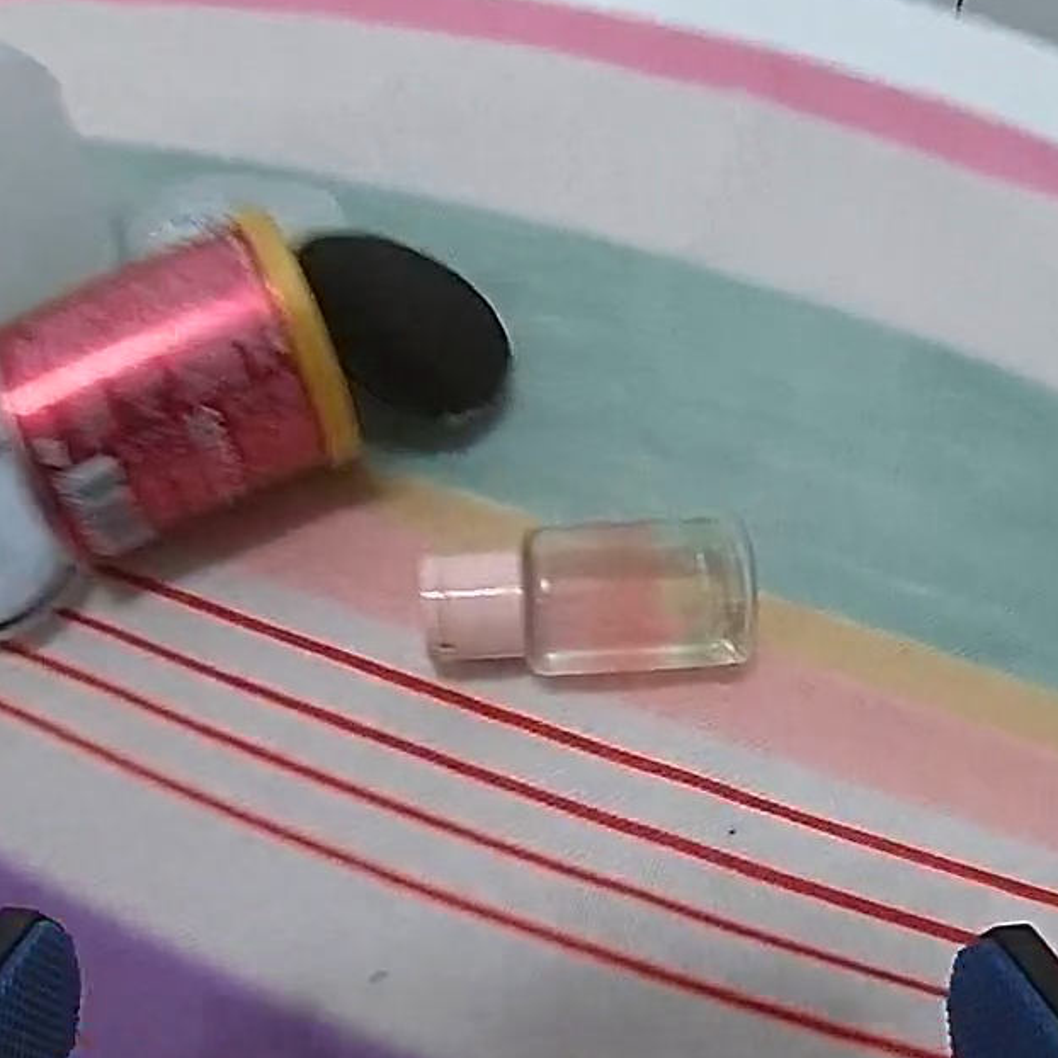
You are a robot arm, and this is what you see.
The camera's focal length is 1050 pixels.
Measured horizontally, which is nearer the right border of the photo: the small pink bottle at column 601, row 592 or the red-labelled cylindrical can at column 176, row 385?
the small pink bottle
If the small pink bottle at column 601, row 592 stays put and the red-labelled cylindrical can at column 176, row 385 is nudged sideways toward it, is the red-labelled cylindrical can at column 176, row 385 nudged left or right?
right
